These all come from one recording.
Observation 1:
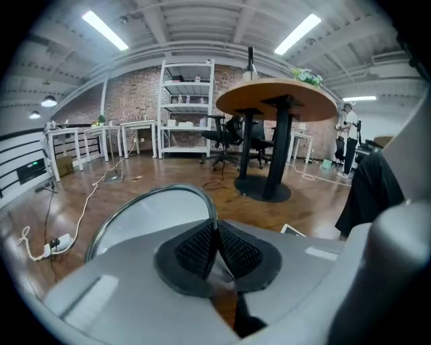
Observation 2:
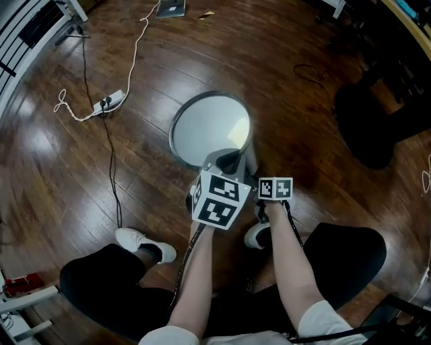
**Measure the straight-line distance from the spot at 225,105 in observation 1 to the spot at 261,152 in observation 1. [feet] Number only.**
4

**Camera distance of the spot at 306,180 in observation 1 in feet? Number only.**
4

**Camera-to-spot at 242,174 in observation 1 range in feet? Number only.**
3

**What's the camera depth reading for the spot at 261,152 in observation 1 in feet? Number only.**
6

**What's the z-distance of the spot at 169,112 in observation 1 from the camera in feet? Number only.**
7

